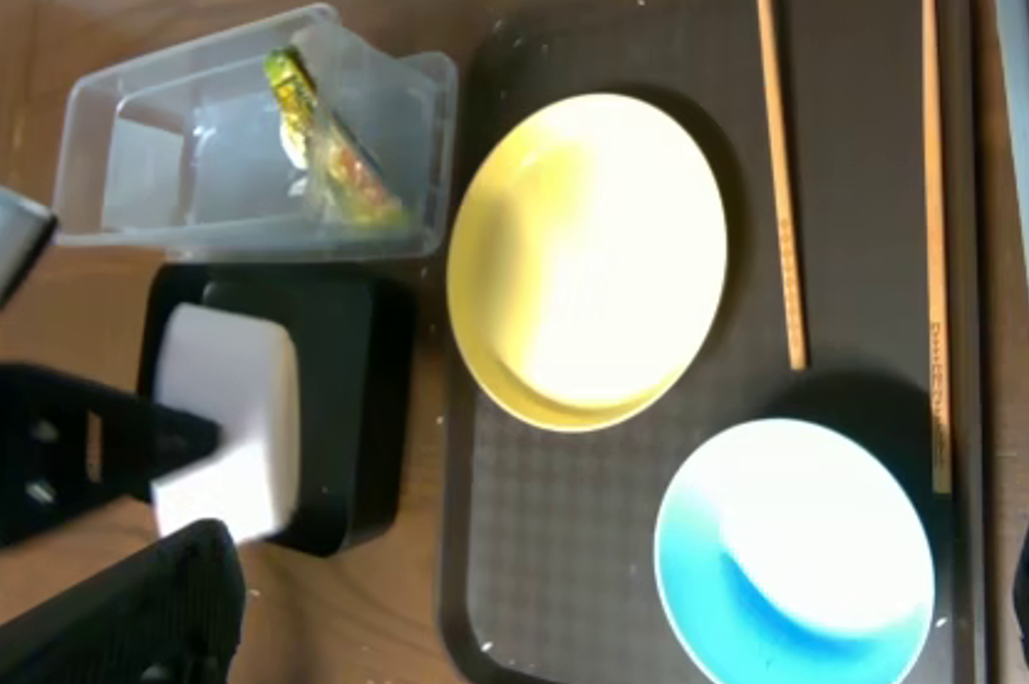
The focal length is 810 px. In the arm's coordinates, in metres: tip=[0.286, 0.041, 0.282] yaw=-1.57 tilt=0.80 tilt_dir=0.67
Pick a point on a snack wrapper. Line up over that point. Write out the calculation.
Snack wrapper: at (333, 144)
Spot straight below the gripper: (990, 474)
Gap right in the image ≈ -0.323 m
Gap up in the image ≈ 0.178 m
Image right, in the arm's axes = (cos(yaw), sin(yaw)) = (cos(-1.57), sin(-1.57)) = (0.001, -1.000)
Image up, in the arm's axes = (-sin(yaw), cos(yaw)) = (1.000, 0.001)
Move = gap right × image right + gap up × image up = -0.323 × (0.001, -1.000) + 0.178 × (1.000, 0.001) = (0.178, 0.323) m
Goal = tip + move = (0.286, 0.041) + (0.178, 0.323) = (0.464, 0.364) m
Distance to move = √(0.178² + 0.323²) = 0.369 m
Lined up before moving (within 0.02 m)? 0.369 ≥ 0.02, so no
